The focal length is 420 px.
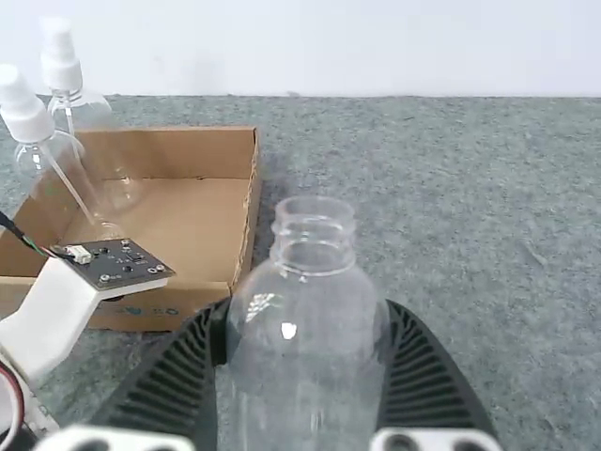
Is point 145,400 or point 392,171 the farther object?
point 392,171

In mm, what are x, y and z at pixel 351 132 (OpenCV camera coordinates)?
(46, -101, 458)

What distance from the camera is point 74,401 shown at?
0.28m

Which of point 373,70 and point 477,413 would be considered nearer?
point 477,413

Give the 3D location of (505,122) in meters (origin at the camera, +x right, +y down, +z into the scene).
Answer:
(0.213, -0.113, 0.461)

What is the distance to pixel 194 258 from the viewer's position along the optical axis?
353 millimetres

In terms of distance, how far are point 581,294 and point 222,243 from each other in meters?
0.28

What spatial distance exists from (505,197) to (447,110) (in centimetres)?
14.3

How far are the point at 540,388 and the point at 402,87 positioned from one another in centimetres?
34.0

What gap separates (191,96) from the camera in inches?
20.05

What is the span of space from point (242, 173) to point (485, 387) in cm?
27.1

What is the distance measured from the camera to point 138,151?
1.268 ft

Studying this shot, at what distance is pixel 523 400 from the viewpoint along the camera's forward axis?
0.881 feet

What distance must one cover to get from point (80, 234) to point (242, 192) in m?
0.14

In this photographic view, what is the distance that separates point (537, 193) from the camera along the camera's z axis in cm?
39.0

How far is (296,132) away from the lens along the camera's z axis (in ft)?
1.51

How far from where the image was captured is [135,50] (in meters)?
0.47

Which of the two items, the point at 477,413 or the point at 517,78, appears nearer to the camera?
the point at 477,413

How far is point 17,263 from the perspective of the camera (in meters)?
0.32

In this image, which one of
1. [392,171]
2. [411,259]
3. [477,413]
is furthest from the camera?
[392,171]

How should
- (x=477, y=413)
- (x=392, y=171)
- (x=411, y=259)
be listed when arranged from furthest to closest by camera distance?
(x=392, y=171) > (x=411, y=259) > (x=477, y=413)

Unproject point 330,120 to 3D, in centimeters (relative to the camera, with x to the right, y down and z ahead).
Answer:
(2.3, -11.8, 47.3)

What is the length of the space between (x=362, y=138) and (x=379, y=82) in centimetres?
7.9
